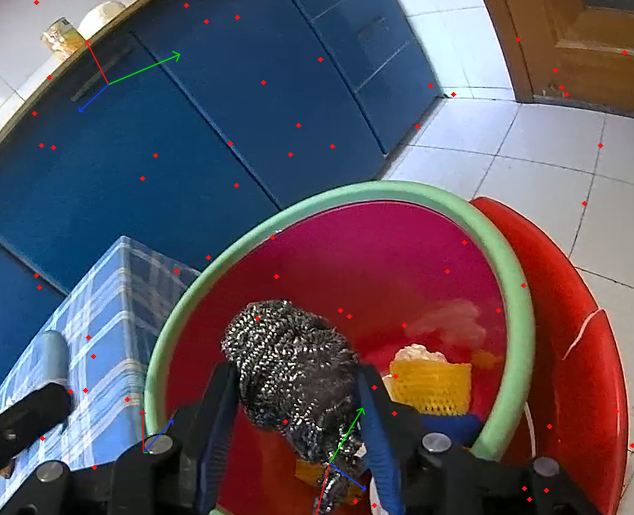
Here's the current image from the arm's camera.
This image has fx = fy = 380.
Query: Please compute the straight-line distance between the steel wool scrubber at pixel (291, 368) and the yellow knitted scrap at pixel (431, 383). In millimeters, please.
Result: 294 millimetres
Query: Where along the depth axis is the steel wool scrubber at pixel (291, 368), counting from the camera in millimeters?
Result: 108 millimetres
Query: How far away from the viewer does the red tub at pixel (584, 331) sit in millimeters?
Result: 169 millimetres
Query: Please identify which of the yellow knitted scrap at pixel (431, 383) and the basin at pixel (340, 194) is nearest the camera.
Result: the basin
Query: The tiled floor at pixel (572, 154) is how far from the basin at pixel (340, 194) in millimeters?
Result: 885 millimetres
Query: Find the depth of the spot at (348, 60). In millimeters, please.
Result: 929 millimetres
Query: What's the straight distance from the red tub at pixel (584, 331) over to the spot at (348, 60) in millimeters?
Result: 959 millimetres
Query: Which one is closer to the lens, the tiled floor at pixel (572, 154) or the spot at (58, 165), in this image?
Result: the spot at (58, 165)
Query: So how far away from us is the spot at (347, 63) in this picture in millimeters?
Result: 929 millimetres
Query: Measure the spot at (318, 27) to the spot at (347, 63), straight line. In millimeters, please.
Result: 134 millimetres
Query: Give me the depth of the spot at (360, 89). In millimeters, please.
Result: 983 millimetres
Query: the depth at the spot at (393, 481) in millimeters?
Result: 67 millimetres
